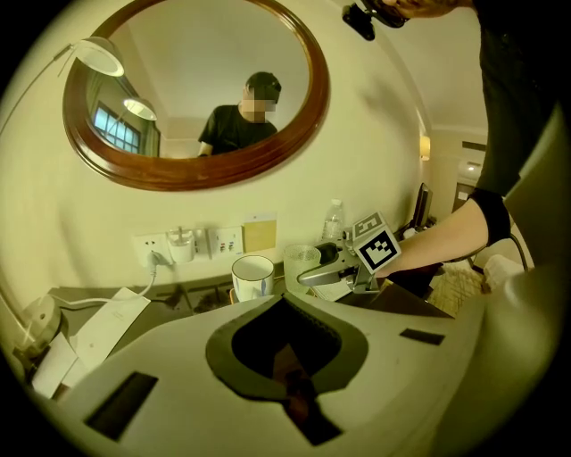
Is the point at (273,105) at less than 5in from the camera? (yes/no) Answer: no
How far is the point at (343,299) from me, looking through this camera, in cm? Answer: 30.2cm
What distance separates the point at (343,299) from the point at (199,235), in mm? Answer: 396mm
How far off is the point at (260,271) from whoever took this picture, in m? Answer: 0.267m
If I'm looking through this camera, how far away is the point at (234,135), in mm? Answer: 271mm
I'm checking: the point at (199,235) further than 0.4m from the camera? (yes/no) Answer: no
